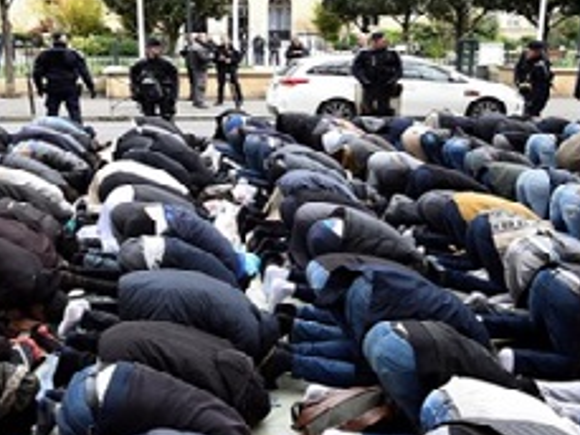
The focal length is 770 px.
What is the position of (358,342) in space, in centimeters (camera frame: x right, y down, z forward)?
(35, 66, 414)

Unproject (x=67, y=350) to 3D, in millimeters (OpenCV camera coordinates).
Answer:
(-1176, 694, 4017)

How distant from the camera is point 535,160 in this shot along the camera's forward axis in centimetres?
844

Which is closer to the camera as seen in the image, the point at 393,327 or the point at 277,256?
the point at 393,327

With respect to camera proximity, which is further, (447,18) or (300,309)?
(447,18)

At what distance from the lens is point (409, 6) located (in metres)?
37.4

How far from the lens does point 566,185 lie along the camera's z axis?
6304 mm

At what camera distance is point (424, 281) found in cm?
403

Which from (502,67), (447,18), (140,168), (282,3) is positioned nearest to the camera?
(140,168)

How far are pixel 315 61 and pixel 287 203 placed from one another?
8729 millimetres

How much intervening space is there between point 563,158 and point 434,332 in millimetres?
5042

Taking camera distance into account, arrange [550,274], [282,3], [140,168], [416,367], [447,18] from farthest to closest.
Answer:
1. [282,3]
2. [447,18]
3. [140,168]
4. [550,274]
5. [416,367]

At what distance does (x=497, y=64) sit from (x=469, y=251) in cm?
2019

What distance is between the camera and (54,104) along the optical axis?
489 inches

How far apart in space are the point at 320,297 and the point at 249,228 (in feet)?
8.19

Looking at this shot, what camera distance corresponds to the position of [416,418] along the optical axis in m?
3.47

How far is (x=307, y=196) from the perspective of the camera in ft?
18.8

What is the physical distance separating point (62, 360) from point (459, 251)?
345cm

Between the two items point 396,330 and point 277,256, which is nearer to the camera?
point 396,330

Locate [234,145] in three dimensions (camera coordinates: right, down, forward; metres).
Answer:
(-0.70, -0.90, 9.38)

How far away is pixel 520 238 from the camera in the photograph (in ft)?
16.1

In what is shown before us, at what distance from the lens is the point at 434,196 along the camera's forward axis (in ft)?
20.0

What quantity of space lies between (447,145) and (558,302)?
4181 mm
